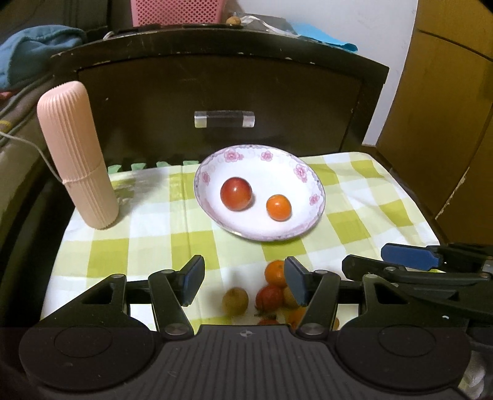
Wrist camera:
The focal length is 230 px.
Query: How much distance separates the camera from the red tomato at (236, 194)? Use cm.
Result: 29.5
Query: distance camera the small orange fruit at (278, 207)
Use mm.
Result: 296
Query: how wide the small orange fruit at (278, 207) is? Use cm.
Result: 3.3
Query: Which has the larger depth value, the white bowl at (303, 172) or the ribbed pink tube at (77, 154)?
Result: white bowl
